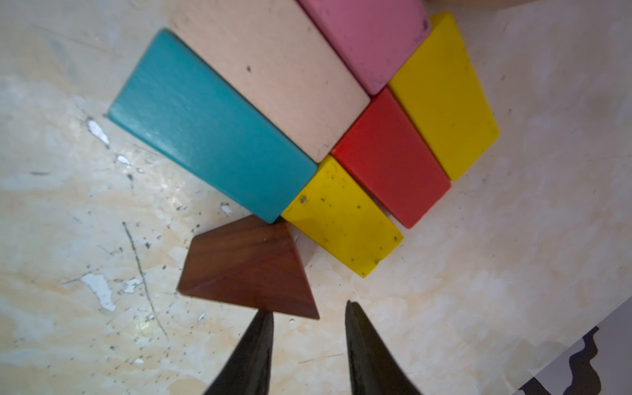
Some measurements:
Tell me whether the brown triangle at (246, 270) sits left of the fingers. (yes/no)
yes

Which direction along the image's vertical axis must the gripper shift to point at the brown triangle at (246, 270)? Reply in plain English.
Shift up, then it points at the brown triangle at (246, 270).

